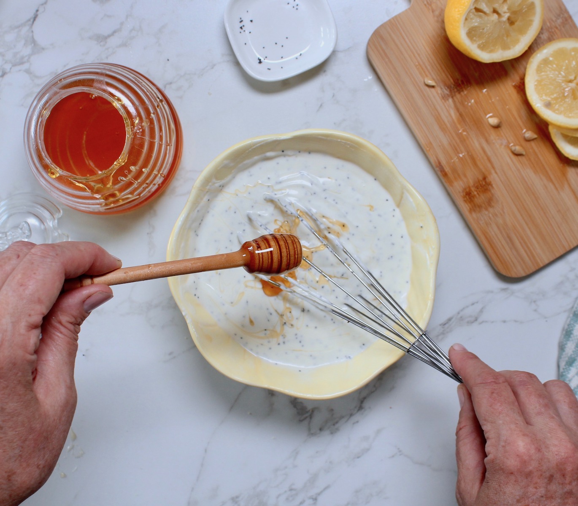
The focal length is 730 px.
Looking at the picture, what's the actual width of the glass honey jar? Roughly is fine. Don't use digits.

four inches

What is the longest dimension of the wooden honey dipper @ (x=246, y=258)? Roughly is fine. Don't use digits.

five inches

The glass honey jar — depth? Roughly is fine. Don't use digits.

nineteen inches

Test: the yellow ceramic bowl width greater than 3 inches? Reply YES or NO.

YES

